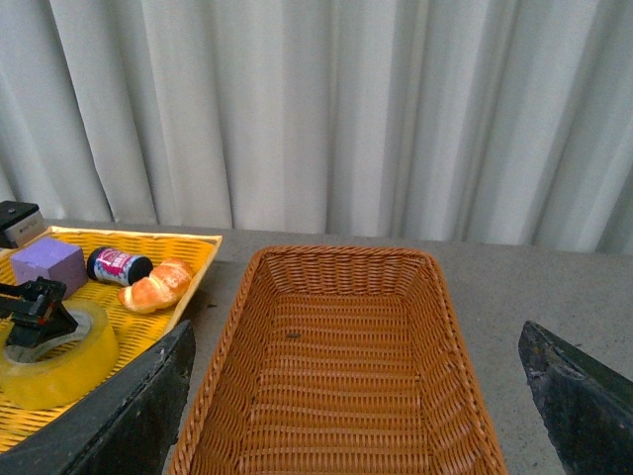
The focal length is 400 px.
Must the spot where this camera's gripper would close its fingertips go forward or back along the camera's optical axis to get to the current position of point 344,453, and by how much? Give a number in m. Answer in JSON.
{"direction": "forward", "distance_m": 0.242}

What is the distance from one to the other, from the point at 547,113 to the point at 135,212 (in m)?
0.701

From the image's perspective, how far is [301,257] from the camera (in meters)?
0.534

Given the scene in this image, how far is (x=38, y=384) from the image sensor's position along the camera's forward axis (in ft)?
1.202

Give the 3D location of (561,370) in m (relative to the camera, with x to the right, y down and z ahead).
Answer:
(0.053, 0.028, 0.085)

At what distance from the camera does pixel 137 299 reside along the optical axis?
0.481 meters

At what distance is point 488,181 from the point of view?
26.53 inches

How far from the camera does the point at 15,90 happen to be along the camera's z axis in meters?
0.605

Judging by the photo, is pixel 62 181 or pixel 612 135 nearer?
pixel 612 135

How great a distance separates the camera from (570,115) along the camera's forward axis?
0.580 meters

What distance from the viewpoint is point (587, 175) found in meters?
0.619

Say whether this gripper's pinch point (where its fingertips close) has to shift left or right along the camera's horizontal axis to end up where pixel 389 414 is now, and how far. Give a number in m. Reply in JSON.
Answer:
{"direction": "right", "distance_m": 0.062}

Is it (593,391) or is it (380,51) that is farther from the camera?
(380,51)

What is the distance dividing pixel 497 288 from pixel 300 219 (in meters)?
0.338

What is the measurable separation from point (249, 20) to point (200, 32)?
7.3 centimetres

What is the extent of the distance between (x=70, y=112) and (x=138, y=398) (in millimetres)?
707

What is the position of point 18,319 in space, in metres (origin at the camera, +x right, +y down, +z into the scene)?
(-0.274, 0.070, 0.358)

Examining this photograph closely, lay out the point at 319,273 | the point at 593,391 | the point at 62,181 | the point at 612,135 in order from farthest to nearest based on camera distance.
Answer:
the point at 62,181 > the point at 612,135 > the point at 319,273 > the point at 593,391

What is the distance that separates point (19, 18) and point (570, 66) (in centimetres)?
77.0

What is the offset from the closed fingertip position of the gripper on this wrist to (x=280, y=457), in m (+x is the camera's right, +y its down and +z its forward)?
(-0.040, 0.164, 0.240)

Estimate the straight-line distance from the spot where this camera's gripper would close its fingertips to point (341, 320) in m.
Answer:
0.401

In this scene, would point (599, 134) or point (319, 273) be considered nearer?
point (319, 273)

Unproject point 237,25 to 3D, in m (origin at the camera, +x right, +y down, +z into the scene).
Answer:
(-0.114, -0.312, 0.562)

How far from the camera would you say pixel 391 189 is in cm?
67.2

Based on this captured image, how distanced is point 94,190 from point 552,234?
32.45 inches

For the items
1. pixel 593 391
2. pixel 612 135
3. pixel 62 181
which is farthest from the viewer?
pixel 62 181

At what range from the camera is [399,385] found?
1.334ft
